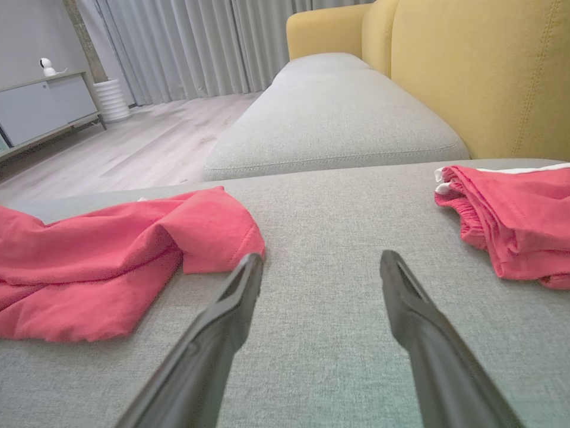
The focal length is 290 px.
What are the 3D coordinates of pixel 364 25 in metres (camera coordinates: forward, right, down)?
(2.234, 0.597, -1.412)

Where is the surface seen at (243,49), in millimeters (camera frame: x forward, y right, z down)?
(3437, -448, -1817)

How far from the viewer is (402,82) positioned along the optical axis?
115.0 centimetres

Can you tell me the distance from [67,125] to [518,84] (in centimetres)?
293.2

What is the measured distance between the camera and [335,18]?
2.409 meters

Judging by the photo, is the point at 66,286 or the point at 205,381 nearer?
the point at 205,381

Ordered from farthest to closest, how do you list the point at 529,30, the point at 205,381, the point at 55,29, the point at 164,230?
the point at 55,29 → the point at 529,30 → the point at 164,230 → the point at 205,381

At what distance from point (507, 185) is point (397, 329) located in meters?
0.197

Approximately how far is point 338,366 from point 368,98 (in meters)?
0.780

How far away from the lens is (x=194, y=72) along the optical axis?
3626 millimetres

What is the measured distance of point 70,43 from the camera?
291.5 centimetres

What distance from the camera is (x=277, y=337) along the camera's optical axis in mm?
177

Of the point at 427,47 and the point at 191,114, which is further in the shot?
the point at 191,114

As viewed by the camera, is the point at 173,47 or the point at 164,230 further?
the point at 173,47

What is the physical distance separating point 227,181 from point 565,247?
0.376 metres

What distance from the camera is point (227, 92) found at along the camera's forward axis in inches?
145.30

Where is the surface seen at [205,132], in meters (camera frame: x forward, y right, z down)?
(2.249, -0.570, -0.584)

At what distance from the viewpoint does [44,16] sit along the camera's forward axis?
2.676 metres

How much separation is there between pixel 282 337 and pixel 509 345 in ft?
0.435

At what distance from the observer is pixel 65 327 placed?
18.7 centimetres

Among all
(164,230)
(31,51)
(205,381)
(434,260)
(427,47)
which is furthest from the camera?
(31,51)

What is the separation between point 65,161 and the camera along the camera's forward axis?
213.7 centimetres

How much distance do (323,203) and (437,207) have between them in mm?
113
